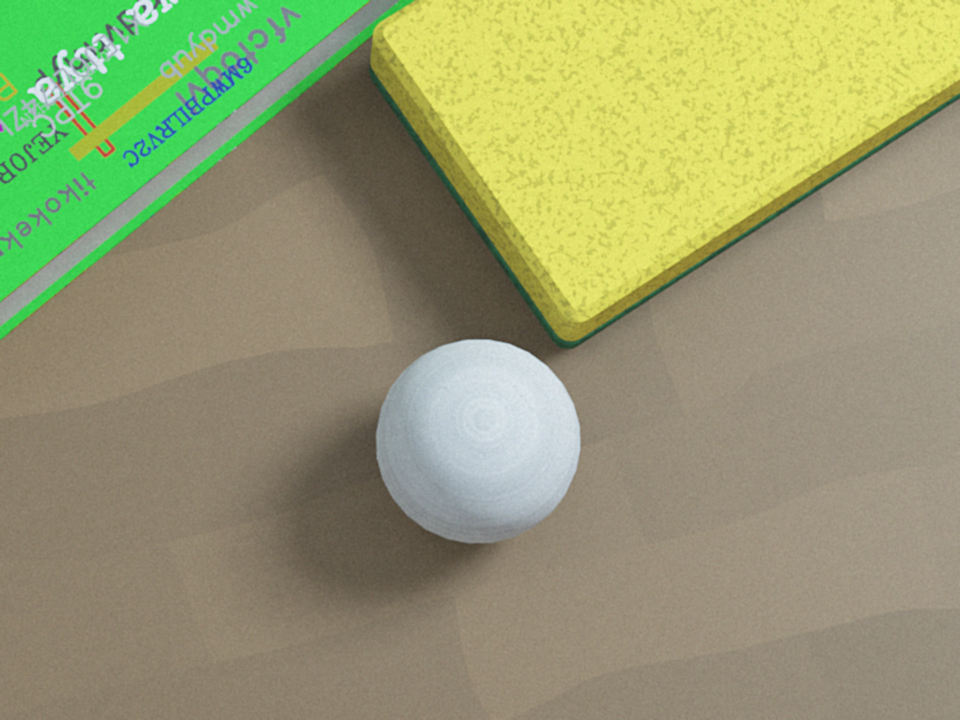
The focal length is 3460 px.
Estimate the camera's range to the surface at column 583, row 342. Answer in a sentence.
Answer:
The range from the camera to the surface at column 583, row 342 is 70.1 centimeters.
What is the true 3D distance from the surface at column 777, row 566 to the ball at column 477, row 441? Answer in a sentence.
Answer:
distance from the surface at column 777, row 566 to the ball at column 477, row 441 is roughly 7.6 centimeters
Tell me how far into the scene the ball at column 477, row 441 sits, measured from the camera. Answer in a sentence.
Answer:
The distance from the camera to the ball at column 477, row 441 is 65.6 centimeters.
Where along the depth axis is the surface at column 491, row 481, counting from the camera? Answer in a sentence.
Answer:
The image puts the surface at column 491, row 481 at a depth of 65.7 centimeters.
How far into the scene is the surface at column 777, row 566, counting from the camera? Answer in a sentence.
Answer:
The camera is separated from the surface at column 777, row 566 by 69.4 centimeters.
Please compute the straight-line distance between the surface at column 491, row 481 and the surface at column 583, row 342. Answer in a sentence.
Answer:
The Euclidean distance from the surface at column 491, row 481 to the surface at column 583, row 342 measures 5.4 centimeters.
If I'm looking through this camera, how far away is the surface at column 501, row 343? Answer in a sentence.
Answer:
The camera's distance to the surface at column 501, row 343 comes out to 67.3 centimeters.
